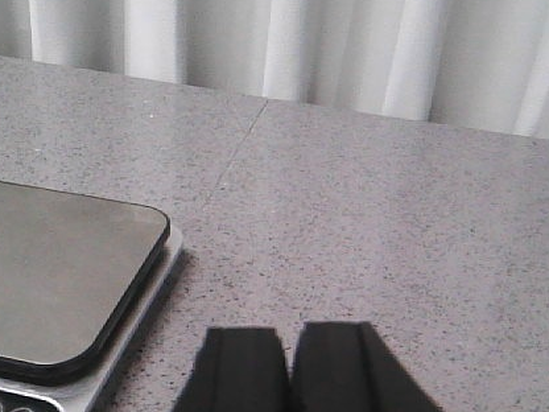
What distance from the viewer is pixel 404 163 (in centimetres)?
58.3

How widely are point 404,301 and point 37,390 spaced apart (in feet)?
0.721

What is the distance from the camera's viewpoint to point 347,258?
17.43 inches

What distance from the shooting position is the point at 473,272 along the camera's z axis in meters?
0.442

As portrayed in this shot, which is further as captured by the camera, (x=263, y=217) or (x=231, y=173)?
(x=231, y=173)

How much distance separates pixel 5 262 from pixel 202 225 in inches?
5.82

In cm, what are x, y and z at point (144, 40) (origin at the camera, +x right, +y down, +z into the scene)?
(-13.9, -17.8, 69.6)

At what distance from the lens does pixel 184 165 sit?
0.540 meters

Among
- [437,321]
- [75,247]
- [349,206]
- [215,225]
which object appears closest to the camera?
[75,247]

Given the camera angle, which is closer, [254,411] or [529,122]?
[254,411]

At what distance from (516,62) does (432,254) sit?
29.8cm

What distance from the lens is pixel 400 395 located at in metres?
0.088

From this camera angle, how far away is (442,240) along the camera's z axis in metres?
0.474

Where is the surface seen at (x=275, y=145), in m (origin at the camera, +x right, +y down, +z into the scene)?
(0.001, -0.055, 0.592)

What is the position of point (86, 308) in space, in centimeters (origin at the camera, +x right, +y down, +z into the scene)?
(-9.3, 5.0, 32.1)

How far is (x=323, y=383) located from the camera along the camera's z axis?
0.311ft

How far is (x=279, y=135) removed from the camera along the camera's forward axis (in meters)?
0.614

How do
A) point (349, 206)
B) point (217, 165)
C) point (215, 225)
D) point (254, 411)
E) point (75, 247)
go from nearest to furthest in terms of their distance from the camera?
point (254, 411)
point (75, 247)
point (215, 225)
point (349, 206)
point (217, 165)

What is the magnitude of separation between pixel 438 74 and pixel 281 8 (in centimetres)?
17.4

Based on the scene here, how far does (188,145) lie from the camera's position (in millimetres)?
576

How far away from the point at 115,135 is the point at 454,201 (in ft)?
0.982

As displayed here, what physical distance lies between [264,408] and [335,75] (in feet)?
2.067
